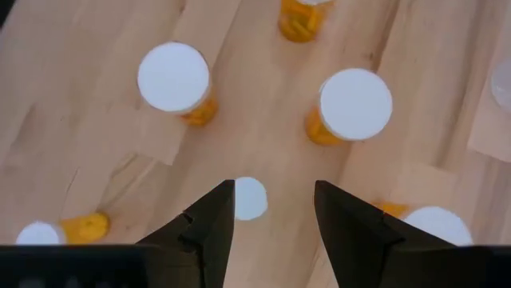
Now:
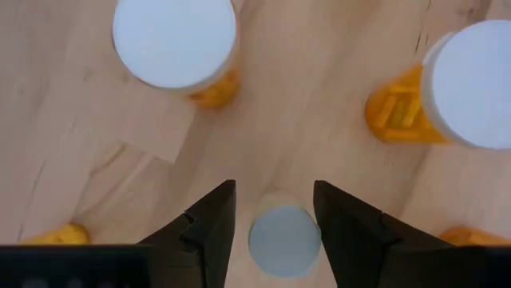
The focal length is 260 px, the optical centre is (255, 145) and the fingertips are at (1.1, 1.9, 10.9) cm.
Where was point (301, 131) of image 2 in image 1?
[261, 139]
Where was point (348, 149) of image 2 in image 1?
[295, 150]
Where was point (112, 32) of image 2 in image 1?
[137, 75]
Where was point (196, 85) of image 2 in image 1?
[187, 108]
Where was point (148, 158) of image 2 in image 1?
[154, 162]
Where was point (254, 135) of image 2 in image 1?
[228, 143]
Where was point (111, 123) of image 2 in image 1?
[126, 138]
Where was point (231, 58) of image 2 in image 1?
[208, 91]
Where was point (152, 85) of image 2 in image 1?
[158, 109]
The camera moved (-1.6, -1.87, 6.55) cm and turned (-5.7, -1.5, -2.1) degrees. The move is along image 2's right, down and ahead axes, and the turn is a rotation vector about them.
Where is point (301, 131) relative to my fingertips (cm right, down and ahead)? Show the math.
In image 1: (261, 139)
Lens distortion: small
Without the rotation = (261, 139) rotated by (5.7, 1.5, 2.1) degrees = (269, 113)
Disparity in x = 269 - 301 = -32 px
Pixels from centre = 269 - 255 = 14 px
Depth = (focal length · move right - pixels from centre · move ahead) / disparity = (260 · (-1.6) - 14 · 6.55) / (-32) = (-416 - 91.7) / (-32) = -507.7 / (-32) = 15.9 cm
Right of the camera = (x - centre x) · depth / focal length = (301 - 255) · 15.9 / 260 = 2.8 cm
Down from the camera = (y - centre y) · depth / focal length = (131 - 145) · 15.9 / 260 = -0.9 cm
Offset = (right, down, depth) - fingertips = (2.8, -0.9, 15.9) - (1.1, 1.9, 10.9) = (1.7, -2.8, 5.0) cm
Between the fingers? no
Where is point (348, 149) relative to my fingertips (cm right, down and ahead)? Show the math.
In image 1: (295, 150)
Lens distortion: small
Without the rotation = (295, 150) rotated by (5.7, 1.5, 2.1) degrees = (302, 126)
Disparity in x = 302 - 348 = -46 px
Pixels from centre = 302 - 255 = 47 px
Depth = (focal length · move right - pixels from centre · move ahead) / disparity = (260 · (-1.6) - 47 · 6.55) / (-46) = (-416 - 307.85) / (-46) = -723.85 / (-46) = 15.7 cm
Right of the camera = (x - centre x) · depth / focal length = (348 - 255) · 15.7 / 260 = 5.6 cm
Down from the camera = (y - centre y) · depth / focal length = (149 - 145) · 15.7 / 260 = 0.2 cm
Offset = (right, down, depth) - fingertips = (5.6, 0.2, 15.7) - (1.1, 1.9, 10.9) = (4.5, -1.7, 4.8) cm
Between the fingers? no
